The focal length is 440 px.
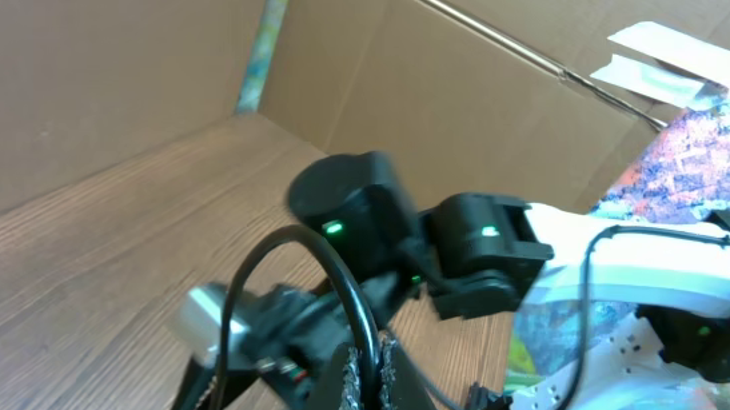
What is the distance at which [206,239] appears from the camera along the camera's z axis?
2.455ft

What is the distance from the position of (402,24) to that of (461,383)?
0.71 metres

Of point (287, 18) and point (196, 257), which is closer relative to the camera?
point (196, 257)

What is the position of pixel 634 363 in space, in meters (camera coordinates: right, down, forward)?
(0.255, 0.150, 0.398)

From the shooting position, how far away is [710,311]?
0.33 meters

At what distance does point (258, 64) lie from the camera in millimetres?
1056

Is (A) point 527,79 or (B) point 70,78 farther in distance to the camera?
(A) point 527,79

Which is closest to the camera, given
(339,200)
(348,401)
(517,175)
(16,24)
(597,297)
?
(348,401)

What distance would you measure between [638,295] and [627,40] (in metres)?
0.64

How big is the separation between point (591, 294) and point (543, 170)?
66.3 cm

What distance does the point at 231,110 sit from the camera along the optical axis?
3.496 ft

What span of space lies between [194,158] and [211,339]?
75.2 centimetres

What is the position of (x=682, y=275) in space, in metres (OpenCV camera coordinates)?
(0.236, 0.053, 0.313)

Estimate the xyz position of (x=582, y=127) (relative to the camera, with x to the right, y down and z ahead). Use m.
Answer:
(0.440, -0.157, 0.865)

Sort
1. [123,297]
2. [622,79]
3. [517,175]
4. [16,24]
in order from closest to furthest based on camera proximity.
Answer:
[16,24] → [123,297] → [622,79] → [517,175]

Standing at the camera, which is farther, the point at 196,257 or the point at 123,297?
the point at 196,257

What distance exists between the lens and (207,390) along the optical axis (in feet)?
0.94

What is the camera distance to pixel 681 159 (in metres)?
0.84

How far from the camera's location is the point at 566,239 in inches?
12.06

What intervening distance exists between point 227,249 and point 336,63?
1.655ft

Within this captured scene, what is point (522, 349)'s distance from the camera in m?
1.17

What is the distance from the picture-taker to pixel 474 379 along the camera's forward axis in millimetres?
743

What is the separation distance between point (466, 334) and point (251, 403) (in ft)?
1.40
